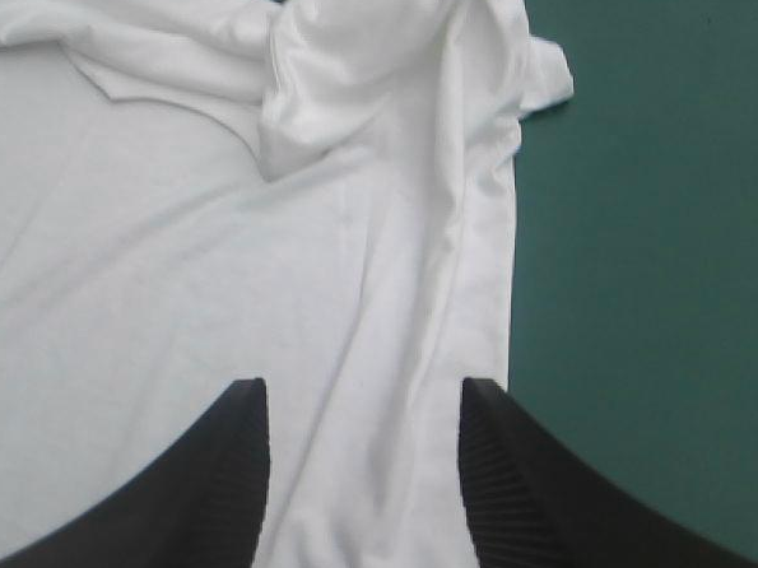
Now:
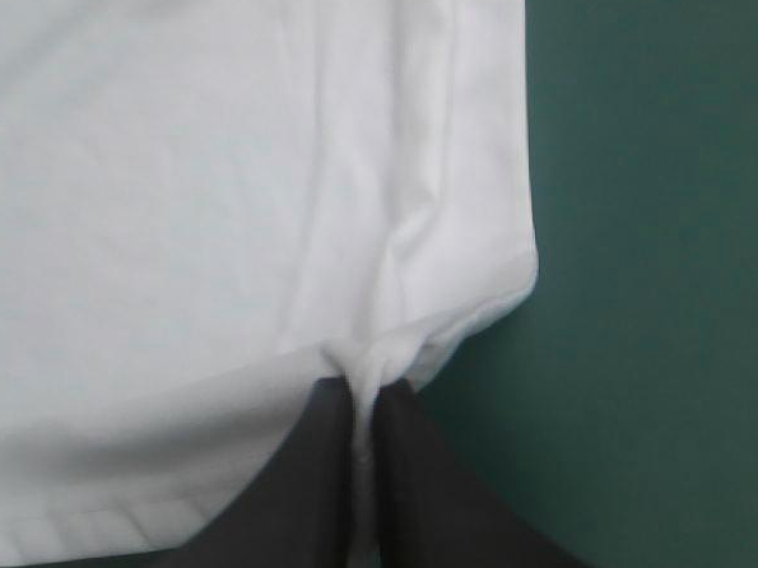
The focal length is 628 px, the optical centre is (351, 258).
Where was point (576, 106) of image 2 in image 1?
[551, 307]
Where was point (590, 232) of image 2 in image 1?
[555, 400]
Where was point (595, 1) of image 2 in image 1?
[569, 235]
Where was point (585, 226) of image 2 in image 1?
[551, 395]
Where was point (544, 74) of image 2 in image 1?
[530, 281]
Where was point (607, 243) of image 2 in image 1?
[566, 410]
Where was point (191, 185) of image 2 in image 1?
[269, 328]
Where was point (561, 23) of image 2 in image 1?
[544, 247]
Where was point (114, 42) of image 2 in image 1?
[223, 215]
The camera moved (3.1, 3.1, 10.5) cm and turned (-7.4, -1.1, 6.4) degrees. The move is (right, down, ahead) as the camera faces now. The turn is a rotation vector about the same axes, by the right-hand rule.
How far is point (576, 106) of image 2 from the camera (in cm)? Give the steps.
In image 1: (551, 307)
Lens distortion: small
With the camera's turn undone = (551, 307) rotated by (7.4, 1.1, -6.4) degrees = (564, 203)
Shift in y = 203 - 106 = 97 px
Pixels from centre = 203 - 258 = -55 px
Depth = (focal length · move down - pixels from centre · move ahead) / shift = (628 · 3.1 - (-55) · 10.5) / 97 = (1946.8 - (-577.5)) / 97 = 2524.3 / 97 = 26.0 cm
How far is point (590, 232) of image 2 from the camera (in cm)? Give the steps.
In image 1: (555, 400)
Lens distortion: small
With the camera's turn undone = (555, 400) rotated by (7.4, 1.1, -6.4) degrees = (574, 294)
Shift in y = 294 - 232 = 62 px
Pixels from centre = 294 - 258 = 36 px
Depth = (focal length · move down - pixels from centre · move ahead) / shift = (628 · 3.1 - 36 · 10.5) / 62 = (1946.8 - 378) / 62 = 1568.8 / 62 = 25.3 cm
